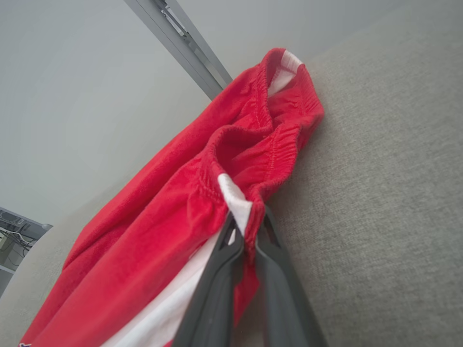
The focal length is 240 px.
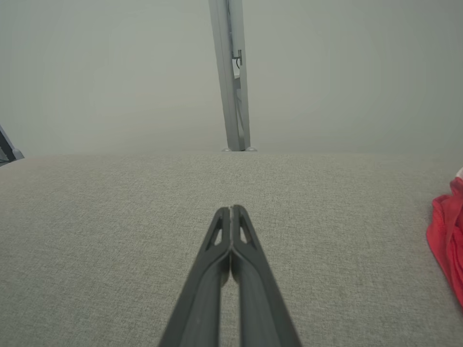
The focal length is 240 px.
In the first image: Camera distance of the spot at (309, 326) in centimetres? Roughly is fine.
5 cm
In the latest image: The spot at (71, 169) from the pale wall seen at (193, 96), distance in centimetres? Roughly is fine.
38 cm
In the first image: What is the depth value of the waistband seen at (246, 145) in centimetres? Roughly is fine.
17 cm
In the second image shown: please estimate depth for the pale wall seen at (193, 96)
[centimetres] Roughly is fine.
69 cm
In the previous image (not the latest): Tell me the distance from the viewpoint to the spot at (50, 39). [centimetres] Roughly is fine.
50 cm
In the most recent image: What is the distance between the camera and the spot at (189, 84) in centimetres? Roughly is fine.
67 cm
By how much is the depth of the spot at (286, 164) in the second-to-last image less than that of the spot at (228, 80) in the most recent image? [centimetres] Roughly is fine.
51 cm
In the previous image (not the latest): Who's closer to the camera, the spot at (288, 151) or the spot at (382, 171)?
the spot at (382, 171)
